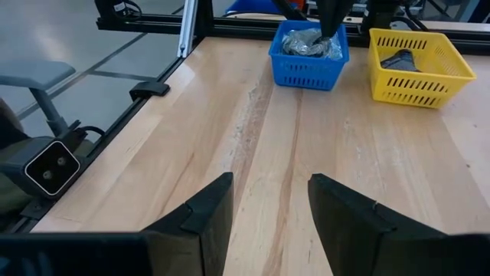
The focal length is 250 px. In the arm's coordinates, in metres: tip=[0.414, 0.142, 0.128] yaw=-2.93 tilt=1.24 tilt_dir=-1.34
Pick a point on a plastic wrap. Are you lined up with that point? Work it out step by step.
Plastic wrap: at (303, 42)
Going straight down, the gripper lands: below the image
Gap right in the image ≈ 0.073 m
Gap up in the image ≈ 0.330 m
Image right, in the arm's axes = (cos(yaw), sin(yaw)) = (cos(-2.93), sin(-2.93)) = (-0.978, -0.210)
Image up, in the arm's axes = (-sin(yaw), cos(yaw)) = (0.210, -0.978)
Move = gap right × image right + gap up × image up = 0.073 × (-0.978, -0.210) + 0.330 × (0.210, -0.978) = (-0.002, -0.338) m
New position = tip + move = (0.414, 0.142) + (-0.002, -0.338) = (0.412, -0.196) m
Length of the move = √((-0.002)² + (-0.338)²) = 0.338 m
Lined up (within 0.02 m)? 0.338 ≥ 0.02, so no
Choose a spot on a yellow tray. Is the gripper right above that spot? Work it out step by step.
Yellow tray: at (424, 89)
Going straight down, the gripper lands: below the image
Gap right in the image ≈ 0.214 m
Gap up in the image ≈ 0.219 m
Image right, in the arm's axes = (cos(yaw), sin(yaw)) = (cos(-2.93), sin(-2.93)) = (-0.978, -0.210)
Image up, in the arm's axes = (-sin(yaw), cos(yaw)) = (0.210, -0.978)
Move = gap right × image right + gap up × image up = 0.214 × (-0.978, -0.210) + 0.219 × (0.210, -0.978) = (-0.163, -0.259) m
New position = tip + move = (0.414, 0.142) + (-0.163, -0.259) = (0.251, -0.117) m
Length of the move = √((-0.163)² + (-0.259)²) = 0.306 m
Lined up (within 0.02 m)? 0.306 ≥ 0.02, so no
